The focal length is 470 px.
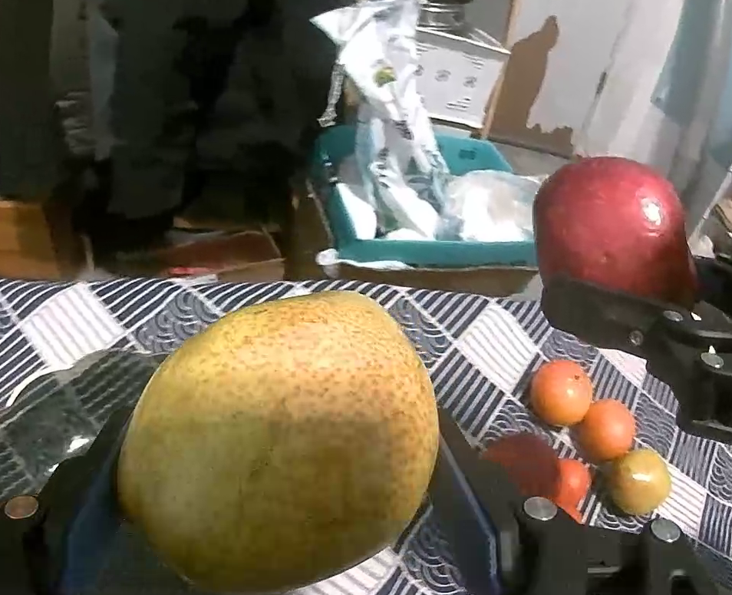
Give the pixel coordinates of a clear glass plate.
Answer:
[28, 424]

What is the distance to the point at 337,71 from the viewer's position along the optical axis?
50.8 centimetres

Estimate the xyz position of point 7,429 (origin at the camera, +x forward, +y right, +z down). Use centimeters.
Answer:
(27.4, -26.9, 10.6)

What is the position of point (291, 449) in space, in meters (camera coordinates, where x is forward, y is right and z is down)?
(0.075, -0.012, 0.025)

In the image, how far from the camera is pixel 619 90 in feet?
5.351

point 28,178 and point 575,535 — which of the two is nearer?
point 575,535

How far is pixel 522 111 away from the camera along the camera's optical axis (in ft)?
5.747

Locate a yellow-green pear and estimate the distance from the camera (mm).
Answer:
(281, 439), 76 mm

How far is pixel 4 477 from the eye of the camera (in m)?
0.253

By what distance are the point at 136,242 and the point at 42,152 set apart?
12.89 inches

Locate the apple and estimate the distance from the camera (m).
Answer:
[615,228], 0.141 m

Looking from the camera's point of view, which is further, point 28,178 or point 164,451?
point 28,178

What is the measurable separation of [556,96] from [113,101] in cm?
177.5

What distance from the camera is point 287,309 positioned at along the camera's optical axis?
0.095m

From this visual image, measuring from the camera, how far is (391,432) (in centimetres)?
8.5

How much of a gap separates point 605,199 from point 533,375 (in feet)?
1.189

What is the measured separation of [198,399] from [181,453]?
0.034 ft

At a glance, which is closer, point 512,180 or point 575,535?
point 575,535

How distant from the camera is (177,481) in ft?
0.236

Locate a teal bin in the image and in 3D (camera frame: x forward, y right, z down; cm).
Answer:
[420, 224], at (65.3, 7.7, -10.1)

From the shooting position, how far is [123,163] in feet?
1.634
